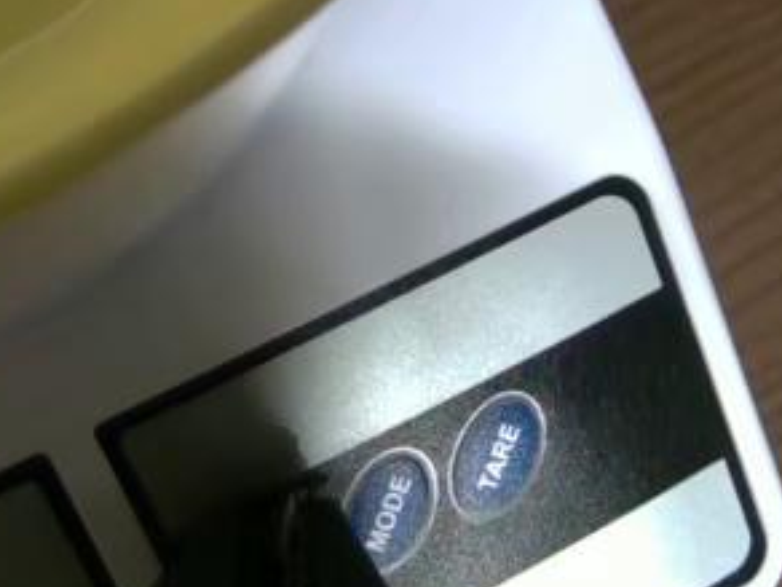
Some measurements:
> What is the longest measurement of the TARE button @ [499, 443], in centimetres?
1.6 cm
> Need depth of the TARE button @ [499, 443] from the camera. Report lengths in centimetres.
10.0 cm
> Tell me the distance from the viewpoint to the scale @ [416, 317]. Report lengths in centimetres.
9.7 cm
